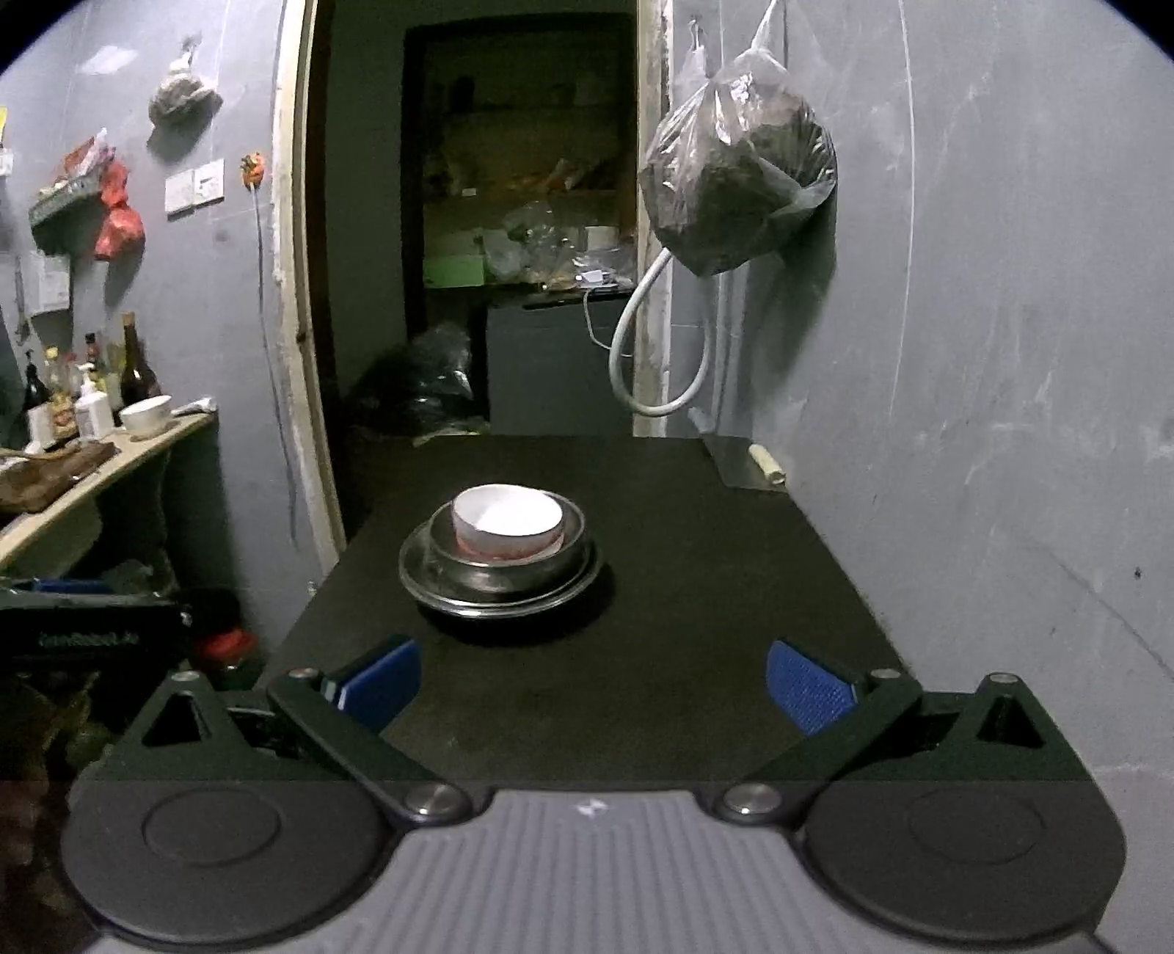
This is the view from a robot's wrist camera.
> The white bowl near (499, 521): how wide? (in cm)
8.2 centimeters
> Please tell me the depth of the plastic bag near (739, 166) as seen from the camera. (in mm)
442 millimeters
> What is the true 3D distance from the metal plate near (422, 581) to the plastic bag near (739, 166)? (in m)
0.475 meters
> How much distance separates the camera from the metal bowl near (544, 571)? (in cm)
39.8 centimeters
